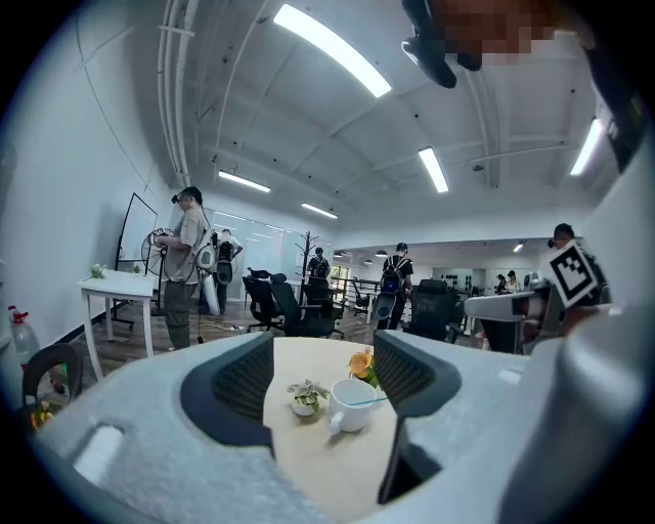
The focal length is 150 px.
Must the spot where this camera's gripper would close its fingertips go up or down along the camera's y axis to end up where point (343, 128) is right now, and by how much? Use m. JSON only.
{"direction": "up", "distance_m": 2.540}

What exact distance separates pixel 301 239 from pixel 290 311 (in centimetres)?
375.7

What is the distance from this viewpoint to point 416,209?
4.12 metres

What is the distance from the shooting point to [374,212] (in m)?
5.16

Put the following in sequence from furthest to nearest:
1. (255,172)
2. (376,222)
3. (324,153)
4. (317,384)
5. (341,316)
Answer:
(376,222) → (255,172) → (324,153) → (341,316) → (317,384)

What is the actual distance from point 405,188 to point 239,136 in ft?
14.54

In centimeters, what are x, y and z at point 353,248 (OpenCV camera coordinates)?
(90.2, -43.0, 559.4)

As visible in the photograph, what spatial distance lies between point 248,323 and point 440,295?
306.1 centimetres

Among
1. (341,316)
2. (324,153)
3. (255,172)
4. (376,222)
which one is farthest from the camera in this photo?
(376,222)

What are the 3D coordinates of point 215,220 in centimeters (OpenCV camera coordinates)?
(-305.5, -106.3, 356.8)

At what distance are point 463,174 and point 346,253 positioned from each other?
15.125ft

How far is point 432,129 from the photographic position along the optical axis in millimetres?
1912

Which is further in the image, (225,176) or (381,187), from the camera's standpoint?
(381,187)

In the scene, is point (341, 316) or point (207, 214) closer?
point (341, 316)

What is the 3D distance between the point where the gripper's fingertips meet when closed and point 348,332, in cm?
309.4

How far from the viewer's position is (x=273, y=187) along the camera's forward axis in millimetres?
4473

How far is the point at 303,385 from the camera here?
301mm

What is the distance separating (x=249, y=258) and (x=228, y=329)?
8.050 feet

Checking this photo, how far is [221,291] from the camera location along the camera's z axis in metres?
2.88

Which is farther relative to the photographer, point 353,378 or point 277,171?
point 277,171

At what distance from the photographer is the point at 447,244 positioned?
11.482ft

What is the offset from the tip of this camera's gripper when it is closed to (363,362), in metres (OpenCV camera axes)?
(0.081, 0.210, 0.238)

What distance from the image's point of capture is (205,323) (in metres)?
2.06

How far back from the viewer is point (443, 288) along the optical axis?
63.15 inches

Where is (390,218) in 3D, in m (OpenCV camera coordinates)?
(1.977, -1.334, 4.698)

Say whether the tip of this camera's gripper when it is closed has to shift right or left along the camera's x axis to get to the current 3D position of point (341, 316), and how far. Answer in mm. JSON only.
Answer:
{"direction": "right", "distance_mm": 203}

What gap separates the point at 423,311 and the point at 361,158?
132.45 inches
